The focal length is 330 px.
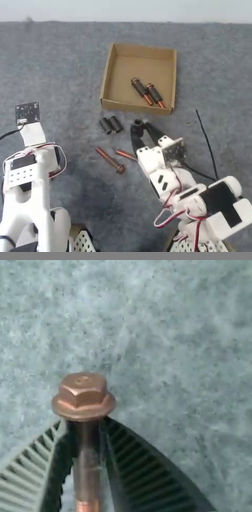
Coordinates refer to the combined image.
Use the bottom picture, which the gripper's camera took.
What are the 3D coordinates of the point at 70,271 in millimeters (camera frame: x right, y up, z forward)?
(-25, 52, 152)

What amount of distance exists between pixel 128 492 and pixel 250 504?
0.283ft

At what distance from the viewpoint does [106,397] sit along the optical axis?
0.372 feet

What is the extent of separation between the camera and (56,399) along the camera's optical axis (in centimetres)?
11.4

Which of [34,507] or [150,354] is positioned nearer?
[34,507]

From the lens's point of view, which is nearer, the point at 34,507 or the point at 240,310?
the point at 34,507

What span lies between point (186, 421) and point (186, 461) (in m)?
0.018

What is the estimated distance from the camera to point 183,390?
0.152 metres

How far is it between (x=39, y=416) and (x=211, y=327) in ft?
0.288

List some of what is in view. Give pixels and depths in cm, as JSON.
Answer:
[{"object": "copper bolt", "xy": [84, 402], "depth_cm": 10.9}]

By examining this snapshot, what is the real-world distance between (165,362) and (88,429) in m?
0.056

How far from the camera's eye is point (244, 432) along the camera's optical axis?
15.3 cm

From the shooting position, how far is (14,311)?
152 mm

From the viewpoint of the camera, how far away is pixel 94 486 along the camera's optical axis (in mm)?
128

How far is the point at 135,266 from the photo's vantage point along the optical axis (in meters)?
0.152

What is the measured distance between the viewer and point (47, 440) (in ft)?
0.351

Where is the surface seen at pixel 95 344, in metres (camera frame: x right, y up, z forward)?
(-0.014, 0.019, 0.152)
